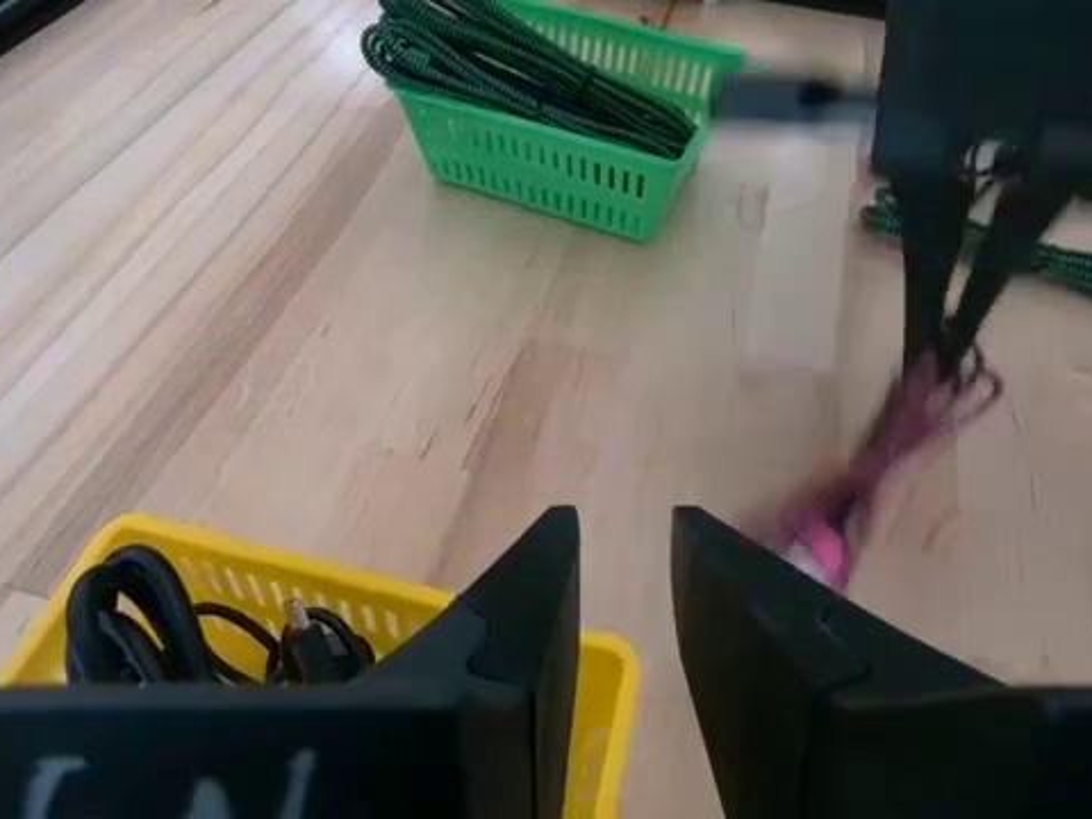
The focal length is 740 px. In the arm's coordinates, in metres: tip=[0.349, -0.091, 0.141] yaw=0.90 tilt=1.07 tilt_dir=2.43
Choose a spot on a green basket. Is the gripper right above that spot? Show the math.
Green basket: at (581, 178)
Where the gripper would land: (562, 798)
Offset right in the picture ≈ 0.005 m
Offset up in the picture ≈ 0.256 m
Picture right, in the arm's axes = (cos(yaw), sin(yaw)) = (cos(0.90), sin(0.90)) = (0.622, 0.783)
Picture up, in the arm's axes = (-sin(yaw), cos(yaw)) = (-0.783, 0.622)
Move = offset right × picture right + offset up × picture up = 0.005 × (0.622, 0.783) + 0.256 × (-0.783, 0.622) = (-0.197, 0.163) m
Goal = tip + move = (0.349, -0.091) + (-0.197, 0.163) = (0.152, 0.072) m
Distance to move = √((-0.197)² + 0.163²) = 0.256 m
Lined up (within 0.02 m)? 0.256 ≥ 0.02, so no
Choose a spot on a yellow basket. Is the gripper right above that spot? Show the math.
Yellow basket: at (235, 572)
Where the gripper would land: (562, 798)
Offset right in the picture ≈ -0.095 m
Offset up in the picture ≈ 0.043 m
Picture right, in the arm's axes = (cos(yaw), sin(yaw)) = (cos(0.90), sin(0.90)) = (0.622, 0.783)
Picture up, in the arm's axes = (-sin(yaw), cos(yaw)) = (-0.783, 0.622)
Move = offset right × picture right + offset up × picture up = -0.095 × (0.622, 0.783) + 0.043 × (-0.783, 0.622) = (-0.093, -0.048) m
Goal = tip + move = (0.349, -0.091) + (-0.093, -0.048) = (0.256, -0.139) m
Distance to move = √((-0.093)² + (-0.048)²) = 0.105 m
Lined up (within 0.02 m)? 0.105 ≥ 0.02, so no
